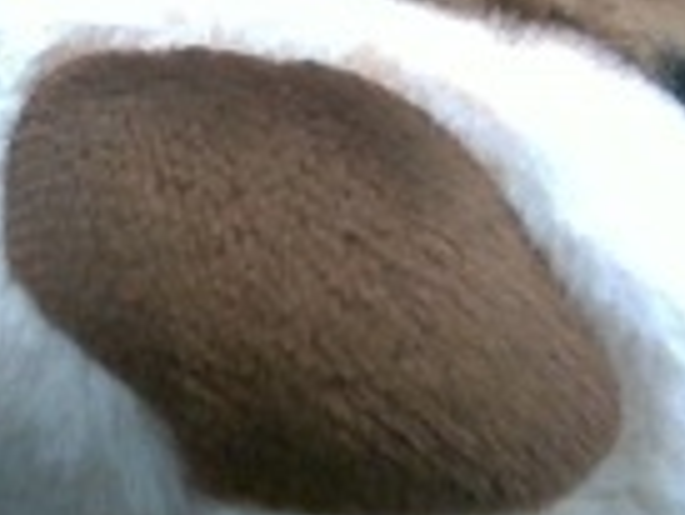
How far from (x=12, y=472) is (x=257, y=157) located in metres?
0.03

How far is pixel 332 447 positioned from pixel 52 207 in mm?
22

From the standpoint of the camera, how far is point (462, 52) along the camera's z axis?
7.1 centimetres

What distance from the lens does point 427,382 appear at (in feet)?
0.21

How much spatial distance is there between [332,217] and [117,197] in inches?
0.50

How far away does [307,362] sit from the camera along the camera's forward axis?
63 mm

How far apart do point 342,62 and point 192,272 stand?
1.7 cm

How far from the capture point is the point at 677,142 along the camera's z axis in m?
0.07

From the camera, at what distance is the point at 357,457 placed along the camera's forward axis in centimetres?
6.4

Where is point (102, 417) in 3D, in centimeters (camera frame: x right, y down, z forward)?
(-1.5, 1.0, 6.5)

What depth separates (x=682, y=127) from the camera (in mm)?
75

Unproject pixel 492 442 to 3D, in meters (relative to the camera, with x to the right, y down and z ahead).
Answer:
(0.008, 0.011, 0.065)

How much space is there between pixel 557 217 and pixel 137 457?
0.096 feet

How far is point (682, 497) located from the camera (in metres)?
0.07

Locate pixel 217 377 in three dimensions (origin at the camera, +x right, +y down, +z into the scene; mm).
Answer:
(-7, 7, 63)

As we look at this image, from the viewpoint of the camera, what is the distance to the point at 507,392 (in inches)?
2.56

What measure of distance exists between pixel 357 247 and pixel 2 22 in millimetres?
28

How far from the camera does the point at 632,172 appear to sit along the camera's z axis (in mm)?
71
